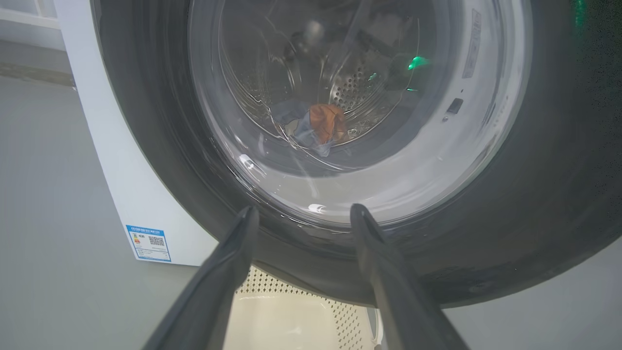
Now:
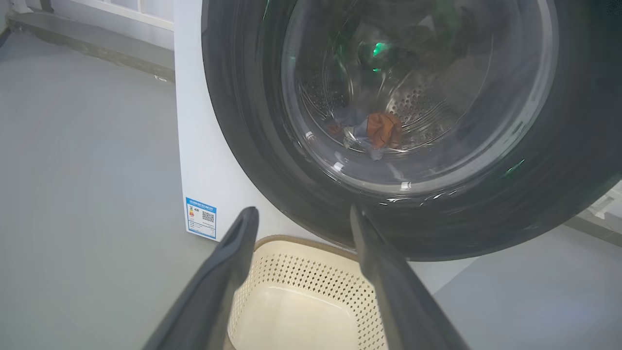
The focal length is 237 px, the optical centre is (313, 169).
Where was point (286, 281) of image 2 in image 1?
[257, 288]
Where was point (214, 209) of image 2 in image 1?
[160, 232]
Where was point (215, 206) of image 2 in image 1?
[161, 229]
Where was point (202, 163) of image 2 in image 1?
[134, 185]
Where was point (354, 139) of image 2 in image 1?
[300, 132]
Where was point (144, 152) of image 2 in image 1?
[73, 178]
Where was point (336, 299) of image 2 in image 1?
[311, 294]
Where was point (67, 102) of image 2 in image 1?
out of view
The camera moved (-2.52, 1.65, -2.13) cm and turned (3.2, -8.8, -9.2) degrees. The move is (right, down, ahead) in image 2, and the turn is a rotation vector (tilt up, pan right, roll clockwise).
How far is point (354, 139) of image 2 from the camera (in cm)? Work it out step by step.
Match in image 1: (300, 132)
Lens distortion: small
Corrected for the turn = (300, 132) rotated by (-3.2, 8.8, 9.2) degrees = (341, 147)
Disparity in x = 341 - 354 = -13 px
Pixels from centre = 341 - 313 = 28 px
Depth = (focal length · move right - pixels from centre · move ahead) / disparity = (237 · (-2.52) - 28 · (-2.13)) / (-13) = (-597.24 - (-59.64)) / (-13) = -537.6 / (-13) = 41.4 cm
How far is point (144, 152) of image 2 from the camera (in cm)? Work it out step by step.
Match in image 1: (73, 178)
Lens distortion: too large to triangulate
Depth ≈ 70.6 cm
